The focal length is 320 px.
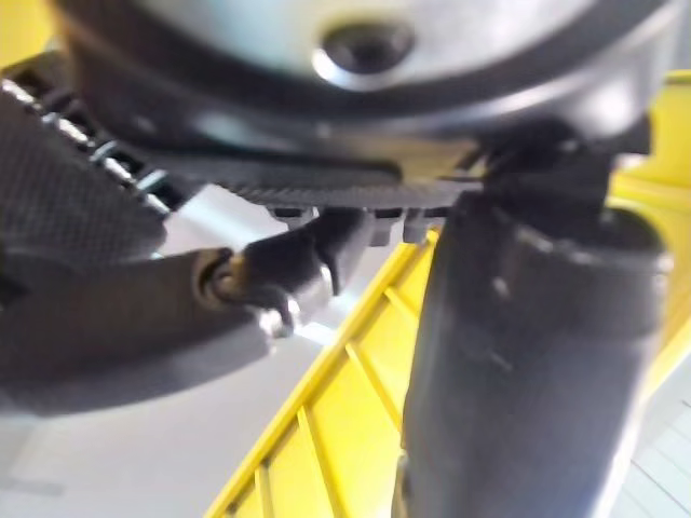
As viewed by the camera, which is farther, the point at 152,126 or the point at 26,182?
the point at 26,182

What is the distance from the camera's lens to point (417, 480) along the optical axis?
0.07 meters

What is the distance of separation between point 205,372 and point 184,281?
0.082 feet

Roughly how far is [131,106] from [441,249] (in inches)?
2.14

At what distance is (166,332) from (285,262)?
0.03m

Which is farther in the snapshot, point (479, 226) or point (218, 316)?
point (218, 316)

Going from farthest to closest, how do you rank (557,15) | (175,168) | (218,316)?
(218,316)
(175,168)
(557,15)

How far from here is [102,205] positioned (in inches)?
4.31

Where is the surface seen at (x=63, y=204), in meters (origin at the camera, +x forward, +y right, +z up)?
(0.101, -0.093, 0.022)

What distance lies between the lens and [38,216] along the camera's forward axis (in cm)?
9.7

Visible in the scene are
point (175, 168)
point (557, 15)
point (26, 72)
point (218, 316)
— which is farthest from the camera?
point (26, 72)

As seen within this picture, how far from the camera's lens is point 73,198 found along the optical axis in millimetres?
104

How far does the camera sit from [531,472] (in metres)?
0.05

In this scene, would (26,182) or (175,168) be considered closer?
(175,168)

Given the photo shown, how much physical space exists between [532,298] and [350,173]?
0.04m

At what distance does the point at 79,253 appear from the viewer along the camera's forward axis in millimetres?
104

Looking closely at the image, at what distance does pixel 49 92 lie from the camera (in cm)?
11.5

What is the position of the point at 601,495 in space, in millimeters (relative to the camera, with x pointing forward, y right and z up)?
(48, 37, -34)

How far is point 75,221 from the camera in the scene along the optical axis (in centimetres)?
10.3

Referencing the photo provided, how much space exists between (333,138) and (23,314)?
3.83 inches

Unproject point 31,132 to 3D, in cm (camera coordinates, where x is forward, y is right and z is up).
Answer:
(10.2, -10.5, 4.6)

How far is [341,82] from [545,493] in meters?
0.07

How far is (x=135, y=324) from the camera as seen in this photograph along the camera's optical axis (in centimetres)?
8.1
